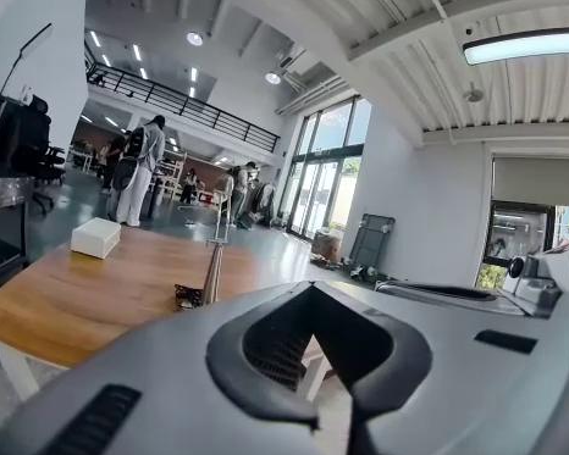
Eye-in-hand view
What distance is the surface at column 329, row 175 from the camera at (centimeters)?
approx. 456.4 centimeters
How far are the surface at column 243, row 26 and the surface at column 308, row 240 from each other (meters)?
approx. 6.779 meters
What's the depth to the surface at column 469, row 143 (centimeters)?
approx. 165.6 centimeters
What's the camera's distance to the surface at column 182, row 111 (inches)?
approx. 200.0 inches
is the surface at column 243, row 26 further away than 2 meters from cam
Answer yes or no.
yes
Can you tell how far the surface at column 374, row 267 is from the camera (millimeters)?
approx. 2733 millimeters
